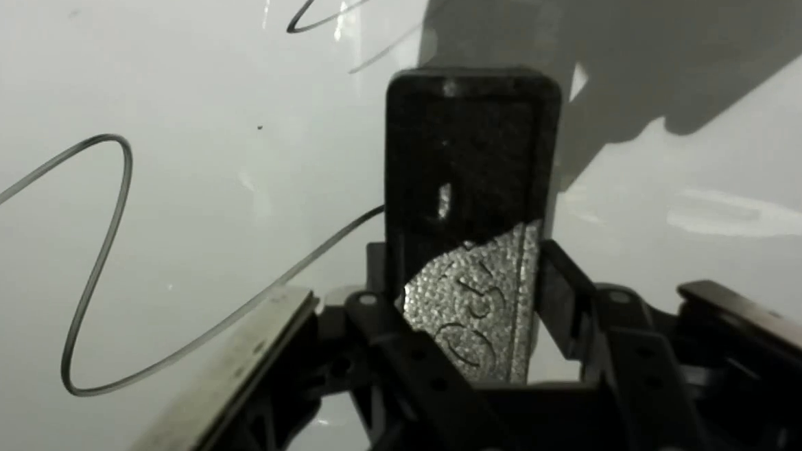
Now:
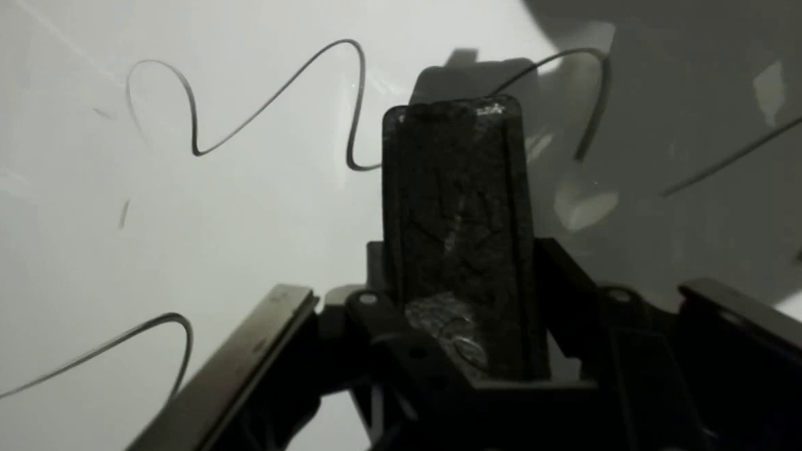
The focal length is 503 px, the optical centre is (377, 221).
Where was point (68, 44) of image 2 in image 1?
out of view
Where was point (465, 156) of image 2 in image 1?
moved
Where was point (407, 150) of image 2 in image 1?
moved
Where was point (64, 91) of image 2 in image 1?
out of view
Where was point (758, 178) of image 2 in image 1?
out of view
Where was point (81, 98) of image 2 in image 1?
out of view
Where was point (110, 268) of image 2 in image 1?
out of view
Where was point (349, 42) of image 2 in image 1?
out of view
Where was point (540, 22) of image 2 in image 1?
out of view
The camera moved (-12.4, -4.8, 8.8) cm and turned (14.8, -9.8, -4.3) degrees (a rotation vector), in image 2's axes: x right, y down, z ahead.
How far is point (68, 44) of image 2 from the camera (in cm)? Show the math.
Same point in image 1: out of view, so can't triangulate
Depth ≈ 28.7 cm
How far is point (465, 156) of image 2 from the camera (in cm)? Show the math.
Same point in image 1: it moved, so can't triangulate
Depth ≈ 16.6 cm
